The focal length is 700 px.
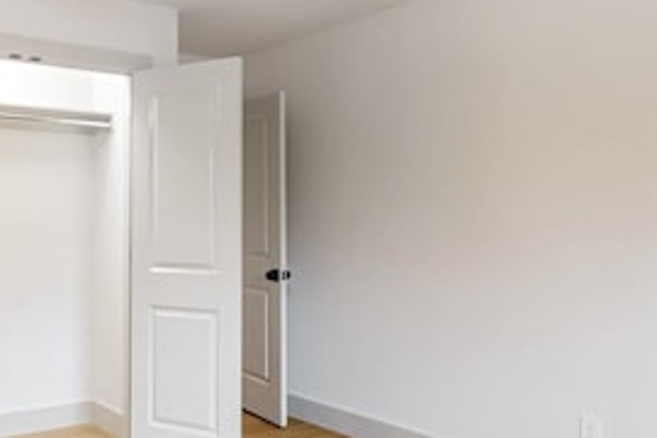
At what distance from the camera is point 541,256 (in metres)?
3.40

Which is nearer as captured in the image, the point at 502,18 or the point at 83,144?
the point at 502,18

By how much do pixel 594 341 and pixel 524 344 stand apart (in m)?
0.34

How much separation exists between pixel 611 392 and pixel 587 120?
46.8 inches

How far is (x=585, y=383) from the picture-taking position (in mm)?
3236

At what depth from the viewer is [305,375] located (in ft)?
15.2

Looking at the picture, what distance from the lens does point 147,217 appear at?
3.65 meters

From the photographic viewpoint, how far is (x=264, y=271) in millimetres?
4561

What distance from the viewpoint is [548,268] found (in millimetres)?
3372

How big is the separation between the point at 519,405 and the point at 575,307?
56 centimetres

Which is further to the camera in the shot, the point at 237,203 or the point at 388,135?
the point at 388,135

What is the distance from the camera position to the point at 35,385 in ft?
13.5

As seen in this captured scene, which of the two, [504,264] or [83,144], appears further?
[83,144]

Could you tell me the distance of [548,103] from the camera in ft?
11.1

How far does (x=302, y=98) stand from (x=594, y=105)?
6.55ft

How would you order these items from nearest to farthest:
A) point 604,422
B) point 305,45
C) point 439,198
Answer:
point 604,422 → point 439,198 → point 305,45

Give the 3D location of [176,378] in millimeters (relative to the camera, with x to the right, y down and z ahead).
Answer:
(-803, 829, 3550)

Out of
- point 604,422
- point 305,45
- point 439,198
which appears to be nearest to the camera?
point 604,422

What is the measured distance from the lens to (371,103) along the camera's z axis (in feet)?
13.8

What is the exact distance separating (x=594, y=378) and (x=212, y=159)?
2035mm

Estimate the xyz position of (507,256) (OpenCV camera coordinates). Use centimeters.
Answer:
(85, 18, 353)

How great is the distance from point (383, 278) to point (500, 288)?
77 cm

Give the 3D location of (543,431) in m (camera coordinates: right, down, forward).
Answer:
(0.97, 0.99, 3.37)
